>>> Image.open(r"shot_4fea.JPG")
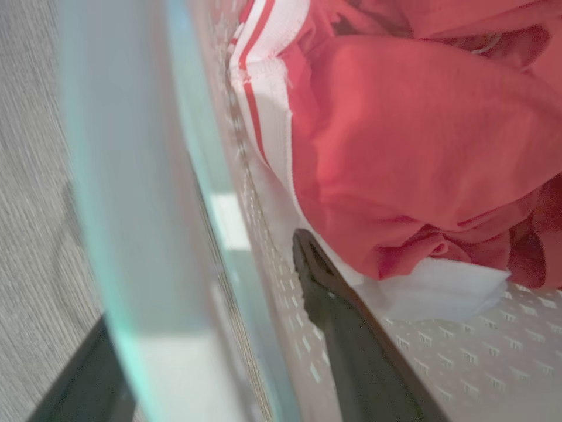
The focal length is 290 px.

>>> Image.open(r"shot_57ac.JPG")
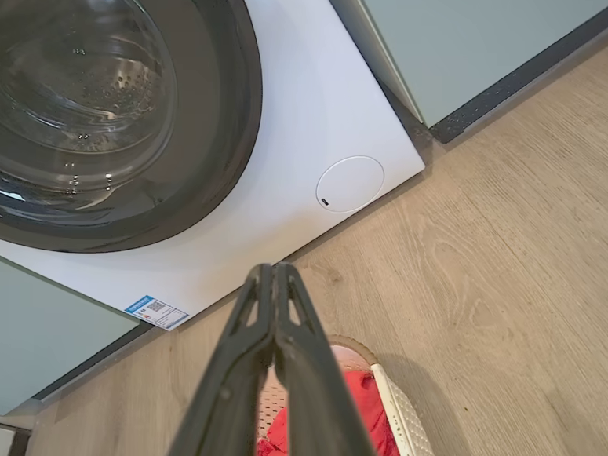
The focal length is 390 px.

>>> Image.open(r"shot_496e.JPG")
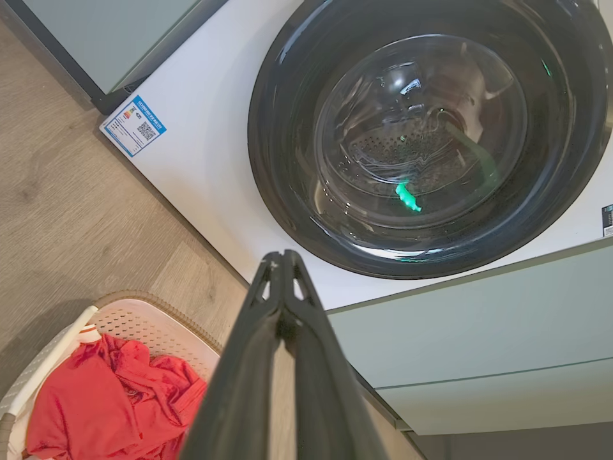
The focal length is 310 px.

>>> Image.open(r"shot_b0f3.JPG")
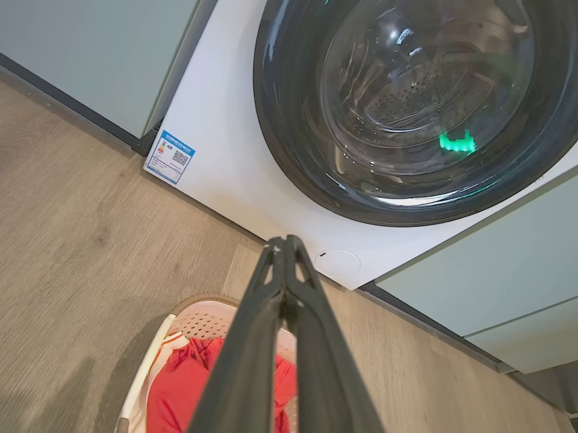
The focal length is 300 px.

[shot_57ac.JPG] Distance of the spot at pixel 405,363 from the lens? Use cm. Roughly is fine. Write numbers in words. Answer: Fifty-three centimetres
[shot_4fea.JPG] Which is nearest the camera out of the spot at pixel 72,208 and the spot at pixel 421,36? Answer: The spot at pixel 421,36
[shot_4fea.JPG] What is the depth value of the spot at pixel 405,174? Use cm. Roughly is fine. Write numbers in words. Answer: Fourteen centimetres
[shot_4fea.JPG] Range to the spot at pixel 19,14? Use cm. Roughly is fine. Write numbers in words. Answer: Fourteen centimetres
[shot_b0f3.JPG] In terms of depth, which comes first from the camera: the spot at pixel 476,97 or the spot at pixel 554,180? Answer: The spot at pixel 476,97
